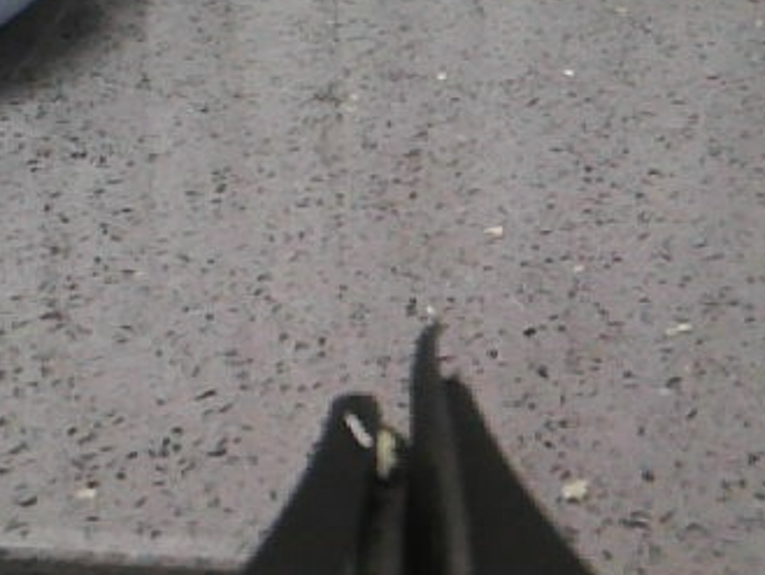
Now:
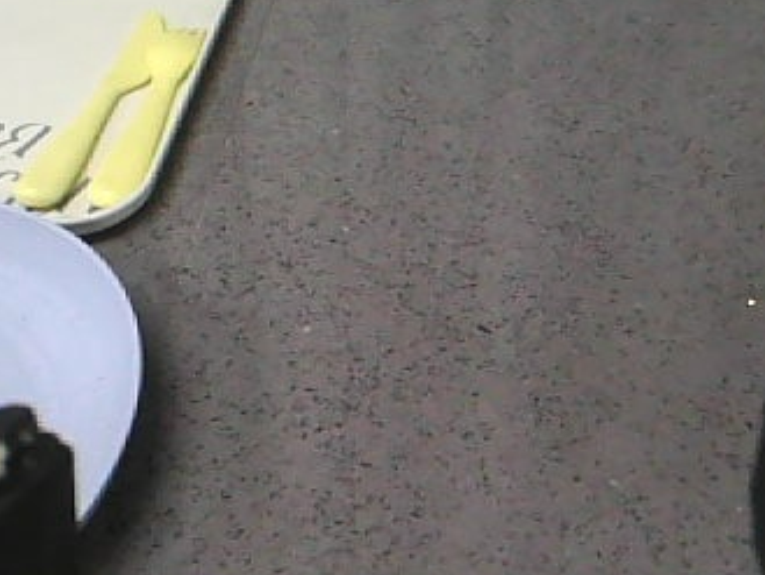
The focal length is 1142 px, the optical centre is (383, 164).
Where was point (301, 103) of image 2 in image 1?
out of view
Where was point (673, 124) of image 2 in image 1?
out of view
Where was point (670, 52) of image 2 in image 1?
out of view
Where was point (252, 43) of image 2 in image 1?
out of view
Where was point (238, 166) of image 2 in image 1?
out of view
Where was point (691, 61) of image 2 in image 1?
out of view
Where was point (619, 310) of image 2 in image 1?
out of view
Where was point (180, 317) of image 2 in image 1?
out of view
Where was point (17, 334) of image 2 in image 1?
out of view
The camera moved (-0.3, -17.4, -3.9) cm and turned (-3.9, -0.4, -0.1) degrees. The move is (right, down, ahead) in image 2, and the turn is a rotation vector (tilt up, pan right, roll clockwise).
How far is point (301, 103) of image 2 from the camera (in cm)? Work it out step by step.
Match in image 1: out of view, so can't triangulate
Depth by eye: about 56.1 cm
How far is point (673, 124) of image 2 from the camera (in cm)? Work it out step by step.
Match in image 1: out of view, so can't triangulate
Depth by eye: about 54.8 cm
